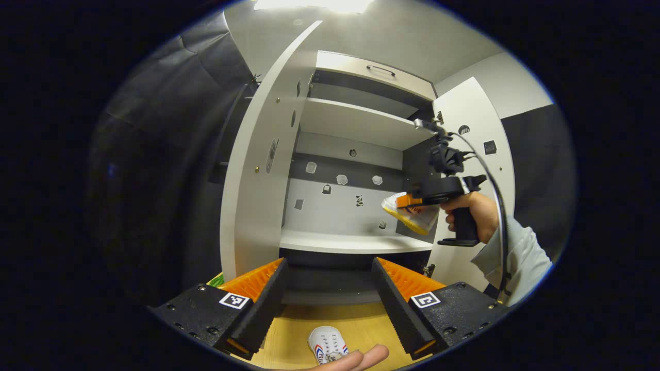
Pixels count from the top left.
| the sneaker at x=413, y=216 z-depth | 323mm. |
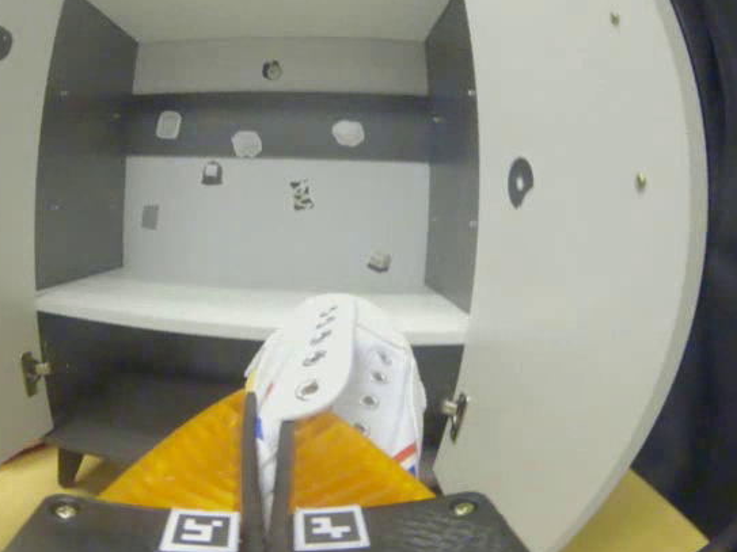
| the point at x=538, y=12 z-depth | 246mm. |
